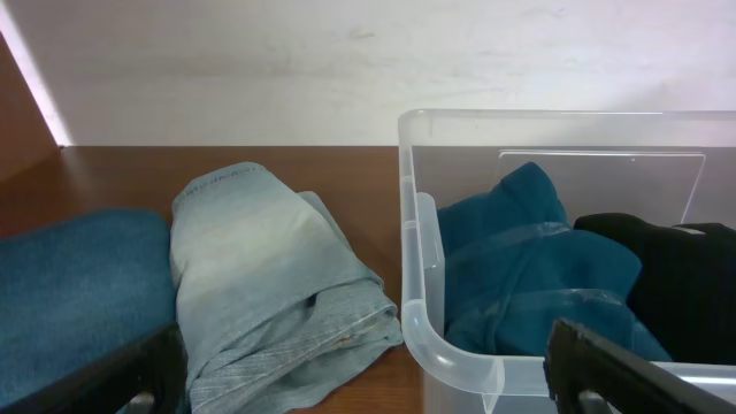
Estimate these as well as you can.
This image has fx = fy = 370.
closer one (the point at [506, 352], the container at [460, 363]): The container at [460, 363].
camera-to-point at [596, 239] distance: 10.4 inches.
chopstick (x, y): Chopstick not found.
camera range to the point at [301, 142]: 24.6 inches.
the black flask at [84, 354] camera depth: Not found.
